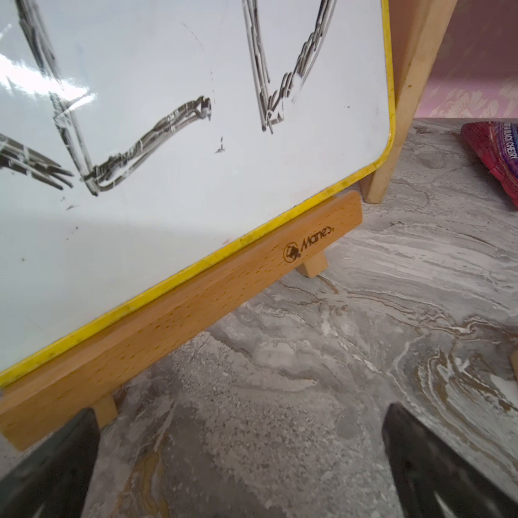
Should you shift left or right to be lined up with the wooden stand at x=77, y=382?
left
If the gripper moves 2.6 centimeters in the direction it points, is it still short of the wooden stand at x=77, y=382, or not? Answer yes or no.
no
